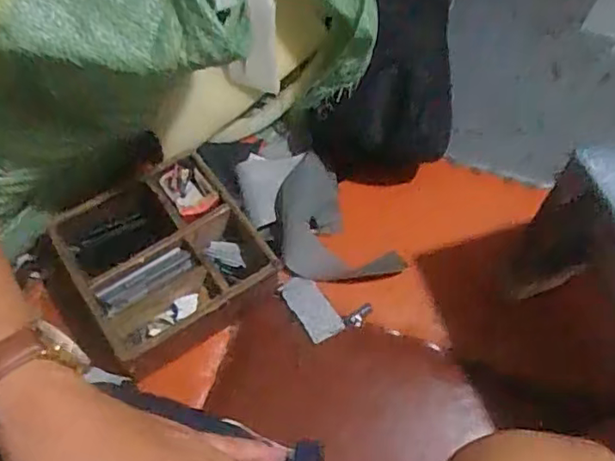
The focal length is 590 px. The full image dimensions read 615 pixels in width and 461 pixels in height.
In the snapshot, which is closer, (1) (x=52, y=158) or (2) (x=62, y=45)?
(2) (x=62, y=45)

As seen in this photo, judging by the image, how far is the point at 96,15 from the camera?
1.605 ft

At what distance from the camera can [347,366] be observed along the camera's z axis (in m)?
0.76

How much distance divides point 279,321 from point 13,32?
0.46 metres

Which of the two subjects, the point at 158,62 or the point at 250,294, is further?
the point at 250,294

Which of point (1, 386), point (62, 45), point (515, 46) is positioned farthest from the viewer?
point (515, 46)

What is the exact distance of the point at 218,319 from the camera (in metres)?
0.77

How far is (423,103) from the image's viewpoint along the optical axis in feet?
2.58

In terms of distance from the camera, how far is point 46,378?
1.011 feet

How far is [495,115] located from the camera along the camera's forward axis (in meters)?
1.08

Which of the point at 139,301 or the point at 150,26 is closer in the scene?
the point at 150,26

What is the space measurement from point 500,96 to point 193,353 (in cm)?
70.9

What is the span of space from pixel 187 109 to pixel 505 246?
486mm

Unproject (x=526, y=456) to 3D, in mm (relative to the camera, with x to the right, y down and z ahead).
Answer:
(165, 170, 441)

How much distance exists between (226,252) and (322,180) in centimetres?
18.4

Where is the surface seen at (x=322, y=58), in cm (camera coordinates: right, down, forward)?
(2.0, -23.9, 81.4)

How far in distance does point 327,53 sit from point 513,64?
0.41m

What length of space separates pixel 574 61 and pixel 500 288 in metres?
0.51

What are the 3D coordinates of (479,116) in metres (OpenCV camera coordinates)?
(0.318, -0.211, 1.086)

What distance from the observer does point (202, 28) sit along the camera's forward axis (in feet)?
1.68

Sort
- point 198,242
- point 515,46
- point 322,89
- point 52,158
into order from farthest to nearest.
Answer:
point 515,46 > point 322,89 > point 198,242 > point 52,158

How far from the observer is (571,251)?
67.4 cm

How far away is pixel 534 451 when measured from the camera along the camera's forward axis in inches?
17.78
